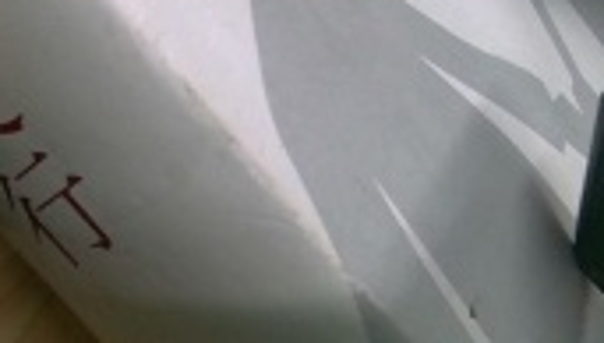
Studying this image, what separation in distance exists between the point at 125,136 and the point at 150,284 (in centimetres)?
1.5

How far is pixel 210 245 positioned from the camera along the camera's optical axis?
6.7 centimetres

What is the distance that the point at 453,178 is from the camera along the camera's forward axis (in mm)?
87

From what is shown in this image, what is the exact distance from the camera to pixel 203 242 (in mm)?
67

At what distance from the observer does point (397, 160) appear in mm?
80

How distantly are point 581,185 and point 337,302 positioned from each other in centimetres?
5.4

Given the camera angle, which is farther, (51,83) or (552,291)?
(552,291)

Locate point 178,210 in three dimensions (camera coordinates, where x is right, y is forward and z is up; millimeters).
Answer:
(-11, 66, -3)

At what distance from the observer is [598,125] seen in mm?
95

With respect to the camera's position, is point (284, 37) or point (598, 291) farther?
point (598, 291)

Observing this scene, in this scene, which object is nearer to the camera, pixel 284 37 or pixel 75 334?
pixel 284 37

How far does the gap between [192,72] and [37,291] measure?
5.9cm

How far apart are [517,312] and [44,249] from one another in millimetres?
49

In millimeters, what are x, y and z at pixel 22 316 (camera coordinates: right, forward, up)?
(-39, 105, -20)

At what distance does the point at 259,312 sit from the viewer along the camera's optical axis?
69 mm

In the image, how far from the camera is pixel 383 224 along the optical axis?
0.07 meters

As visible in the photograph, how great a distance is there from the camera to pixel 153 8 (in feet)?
0.20

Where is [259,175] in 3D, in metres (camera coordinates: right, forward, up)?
(-0.004, 0.065, 0.000)

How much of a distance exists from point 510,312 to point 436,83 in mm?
26

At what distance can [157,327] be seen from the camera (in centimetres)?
7.3
